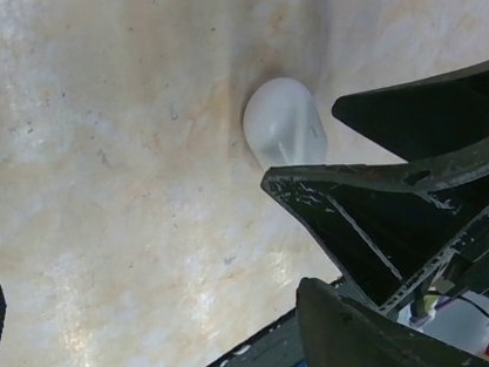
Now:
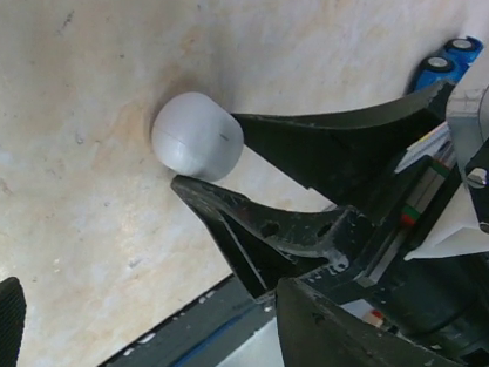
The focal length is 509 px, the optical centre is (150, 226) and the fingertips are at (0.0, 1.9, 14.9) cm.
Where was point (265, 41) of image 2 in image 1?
[353, 24]
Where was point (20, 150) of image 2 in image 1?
[118, 120]
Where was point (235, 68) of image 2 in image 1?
[324, 51]
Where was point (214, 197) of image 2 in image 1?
[325, 173]
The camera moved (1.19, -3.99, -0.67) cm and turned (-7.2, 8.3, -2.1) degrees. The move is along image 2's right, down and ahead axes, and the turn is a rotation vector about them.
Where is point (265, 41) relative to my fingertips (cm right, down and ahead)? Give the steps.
Match in image 1: (353, 24)
Lens distortion: small
Without the rotation = (353, 24) rotated by (7.2, -8.3, 2.1) degrees = (289, -36)
Parallax in y = -36 − 41 = -77 px
Pixels from centre = -36 − 226 = -262 px
Depth = (focal length × move down − pixels from centre × move ahead) ÷ parallax = (509 × (-3.99) − (-262) × (-0.67)) ÷ (-77) = (-2030.91 − 175.54) ÷ (-77) = -2206.45 ÷ (-77) = 28.7 cm
Right of the camera = (x − centre x) × depth ÷ focal length = (265 − 150) × 28.7 ÷ 509 = 6.5 cm
Down from the camera = (y − centre y) × depth ÷ focal length = (41 − 226) × 28.7 ÷ 509 = -10.4 cm
Offset = (right, down, depth) − fingertips = (6.5, -10.4, 28.7) − (0.0, 1.9, 14.9) = (6.5, -12.3, 13.8) cm
Would closing now pinch that exact spot? no
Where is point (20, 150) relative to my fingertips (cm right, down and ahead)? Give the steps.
Match in image 1: (118, 120)
Lens distortion: small
Without the rotation = (118, 120) rotated by (7.2, -8.3, 2.1) degrees = (46, 46)
Parallax in y = 46 − 150 = -104 px
Pixels from centre = 46 − 226 = -180 px
Depth = (focal length × move down − pixels from centre × move ahead) ÷ parallax = (509 × (-3.99) − (-180) × (-0.67)) ÷ (-104) = (-2030.91 − 120.6) ÷ (-104) = -2151.51 ÷ (-104) = 20.7 cm
Right of the camera = (x − centre x) × depth ÷ focal length = (20 − 150) × 20.7 ÷ 509 = -5.3 cm
Down from the camera = (y − centre y) × depth ÷ focal length = (150 − 226) × 20.7 ÷ 509 = -3.1 cm
Offset = (right, down, depth) − fingertips = (-5.3, -3.1, 20.7) − (0.0, 1.9, 14.9) = (-5.3, -5.0, 5.8) cm
Would closing now pinch that exact spot? no
